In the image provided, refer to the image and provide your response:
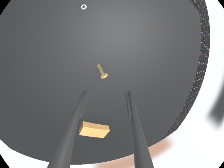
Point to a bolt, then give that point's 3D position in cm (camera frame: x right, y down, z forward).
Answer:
(103, 75), at (-1.7, -1.8, 16.3)

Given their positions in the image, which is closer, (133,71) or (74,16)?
(74,16)

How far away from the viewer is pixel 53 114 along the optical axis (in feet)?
0.597

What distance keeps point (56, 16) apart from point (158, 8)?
0.235m

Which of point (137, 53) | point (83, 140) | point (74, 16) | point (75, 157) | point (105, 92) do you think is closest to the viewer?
point (74, 16)

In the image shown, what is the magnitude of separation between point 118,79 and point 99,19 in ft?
0.443

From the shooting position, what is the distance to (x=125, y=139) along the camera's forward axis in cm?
33.8

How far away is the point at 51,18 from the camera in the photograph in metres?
0.093

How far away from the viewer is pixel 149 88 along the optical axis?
0.226 metres

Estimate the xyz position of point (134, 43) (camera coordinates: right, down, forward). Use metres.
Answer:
(0.047, -0.087, 0.159)

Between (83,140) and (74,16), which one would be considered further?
(83,140)

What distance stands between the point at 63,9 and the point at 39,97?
8.03 inches

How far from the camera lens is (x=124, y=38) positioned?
0.150 meters

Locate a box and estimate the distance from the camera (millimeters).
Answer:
[93, 130], 212 millimeters

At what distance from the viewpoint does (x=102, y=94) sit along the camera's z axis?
0.194 meters

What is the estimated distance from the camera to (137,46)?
6.43 inches

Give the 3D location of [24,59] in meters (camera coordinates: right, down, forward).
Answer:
(-0.195, -0.055, 0.105)

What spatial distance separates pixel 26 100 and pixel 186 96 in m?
0.718

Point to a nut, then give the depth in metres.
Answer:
[84, 8], 0.101 metres

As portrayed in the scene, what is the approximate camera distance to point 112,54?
0.159m
